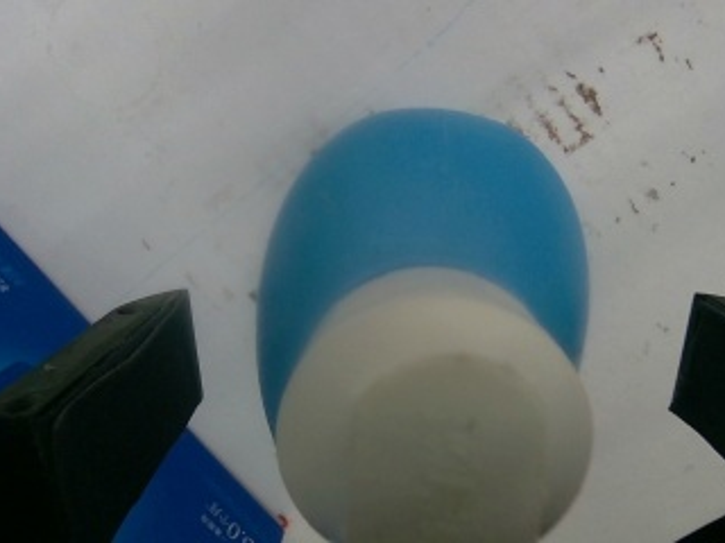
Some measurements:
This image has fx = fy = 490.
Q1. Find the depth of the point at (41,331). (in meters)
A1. 0.226 meters

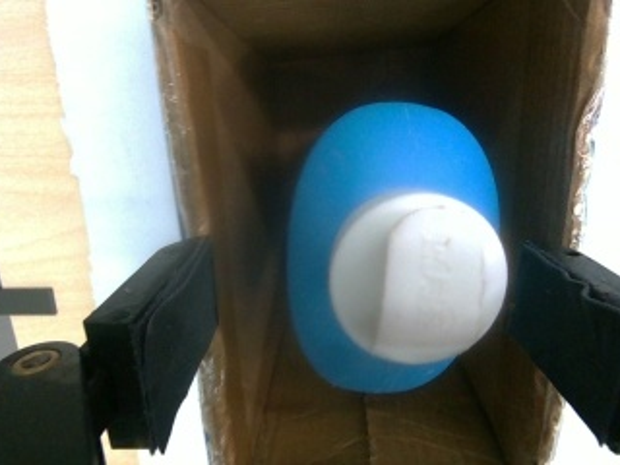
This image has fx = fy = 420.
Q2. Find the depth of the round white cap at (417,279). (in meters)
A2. 0.068 meters

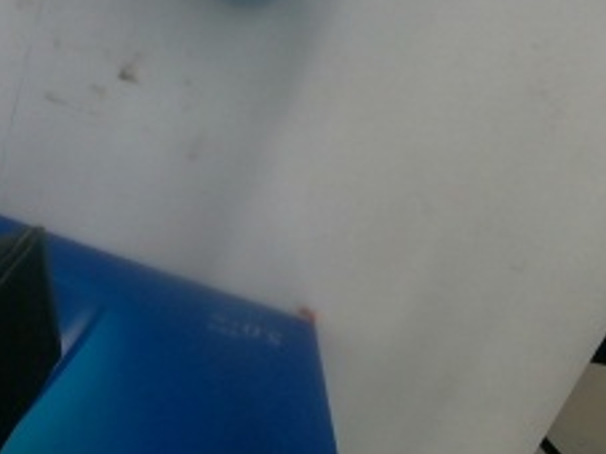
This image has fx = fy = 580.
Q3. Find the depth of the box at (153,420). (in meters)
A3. 0.170 meters

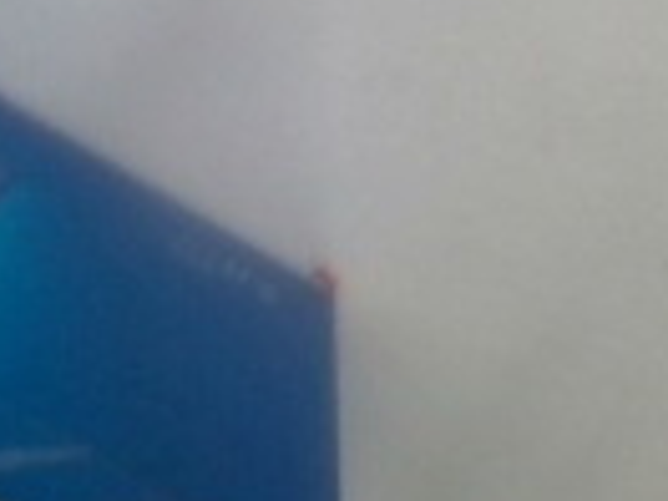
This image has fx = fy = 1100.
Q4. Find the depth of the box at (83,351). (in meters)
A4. 0.206 meters

